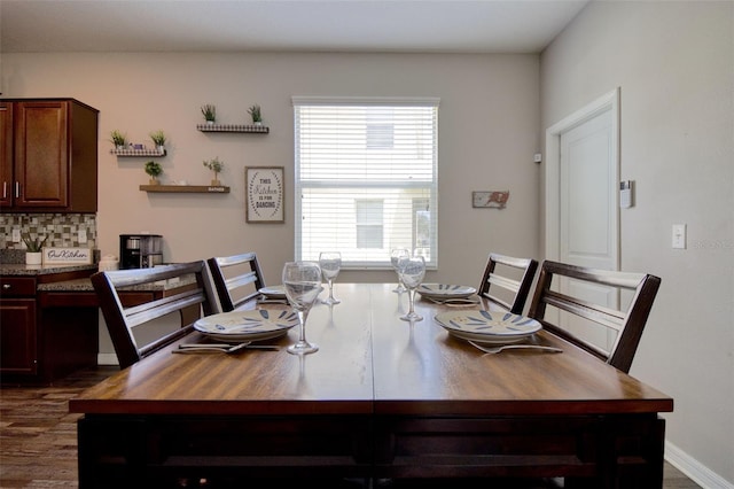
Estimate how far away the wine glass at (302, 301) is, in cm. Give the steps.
Endpoints: (302, 261), (302, 355)
True size ≈ 23.4 cm
Size in pixels = 355 − 261 = 94 px
Focal length ≈ 380 px
Distance = focal length × true size ÷ size in pixels = 380 × 23.4 ÷ 94 = 94.6 cm
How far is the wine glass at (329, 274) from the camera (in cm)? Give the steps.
Endpoints: (330, 251), (330, 305)
True size ≈ 23.6 cm
Size in pixels = 305 − 251 = 54 px
Distance = focal length × true size ÷ size in pixels = 380 × 23.6 ÷ 54 = 166.1 cm
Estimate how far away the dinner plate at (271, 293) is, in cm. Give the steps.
Endpoints: (258, 292), (285, 292)
True size ≈ 12.0 cm
Size in pixels = 285 − 258 = 27 px
Distance = focal length × true size ÷ size in pixels = 380 × 12.0 ÷ 27 = 168.9 cm
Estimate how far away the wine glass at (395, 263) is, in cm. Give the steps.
Endpoints: (401, 248), (396, 293)
True size ≈ 23.1 cm
Size in pixels = √((401 − 396)² + (293 − 248)²) = 45 px
Distance = focal length × true size ÷ size in pixels = 380 × 23.1 ÷ 45 = 195.1 cm
